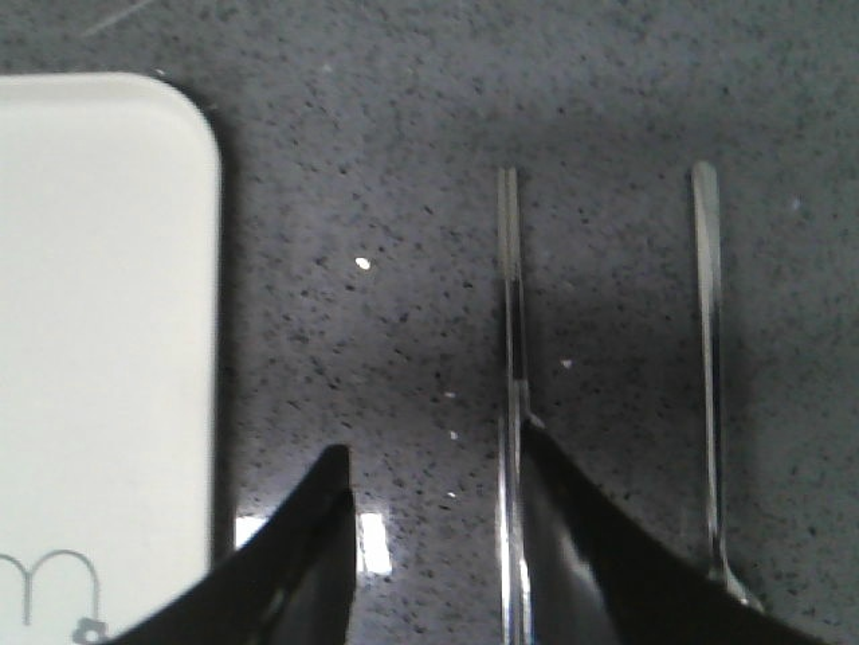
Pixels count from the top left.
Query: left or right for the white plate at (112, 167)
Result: Relative to my fingers, the white plate at (112, 167) is on my left.
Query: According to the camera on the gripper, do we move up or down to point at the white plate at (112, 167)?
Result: The gripper, to aim squarely at the white plate at (112, 167), must move in the image up.
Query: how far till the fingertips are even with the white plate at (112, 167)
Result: Depth-wise, along the approach, the white plate at (112, 167) lies in front of the fingers by 13.3 centimetres.
